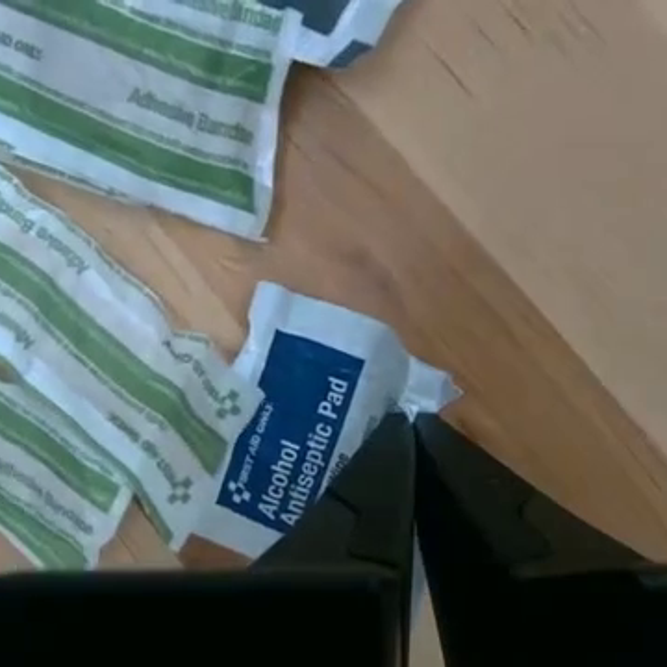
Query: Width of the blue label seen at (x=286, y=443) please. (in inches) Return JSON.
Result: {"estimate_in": 0.7}
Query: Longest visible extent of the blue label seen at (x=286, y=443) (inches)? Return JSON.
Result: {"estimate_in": 1.5}
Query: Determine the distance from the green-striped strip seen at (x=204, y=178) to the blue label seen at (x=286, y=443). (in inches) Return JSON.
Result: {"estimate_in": 2.1}
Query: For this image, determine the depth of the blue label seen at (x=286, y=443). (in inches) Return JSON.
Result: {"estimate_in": 4.6}
